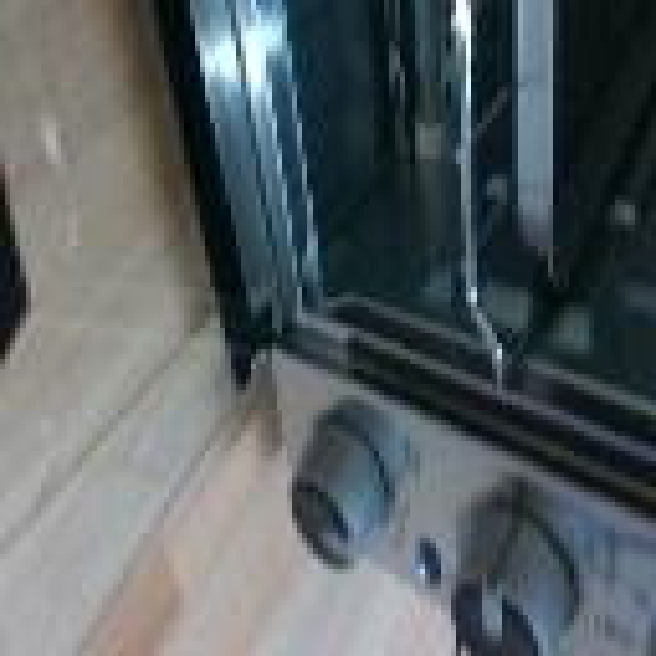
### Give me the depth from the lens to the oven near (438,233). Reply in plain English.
The camera is 24.0 centimeters from the oven near (438,233).

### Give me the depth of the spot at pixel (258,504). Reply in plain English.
The camera is 28.3 centimeters from the spot at pixel (258,504).

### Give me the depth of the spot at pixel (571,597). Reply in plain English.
The camera is 18.6 centimeters from the spot at pixel (571,597).

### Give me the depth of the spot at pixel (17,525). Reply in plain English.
The camera is 18.5 centimeters from the spot at pixel (17,525).

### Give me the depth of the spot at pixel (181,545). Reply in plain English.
The camera is 24.5 centimeters from the spot at pixel (181,545).

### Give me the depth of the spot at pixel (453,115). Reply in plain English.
The camera is 26.2 centimeters from the spot at pixel (453,115).

